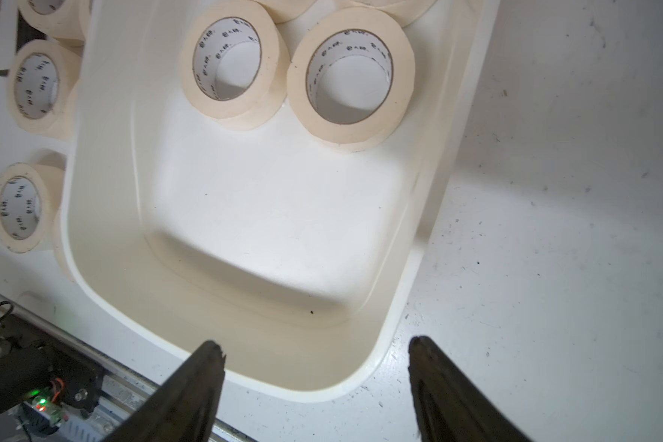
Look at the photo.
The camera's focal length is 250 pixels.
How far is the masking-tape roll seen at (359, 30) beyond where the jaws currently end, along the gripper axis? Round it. 21 cm
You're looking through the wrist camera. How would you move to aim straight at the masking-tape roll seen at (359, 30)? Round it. right by 4 cm, then up by 12 cm
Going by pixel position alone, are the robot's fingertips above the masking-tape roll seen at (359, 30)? no
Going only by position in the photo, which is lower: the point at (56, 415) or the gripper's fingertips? the point at (56, 415)
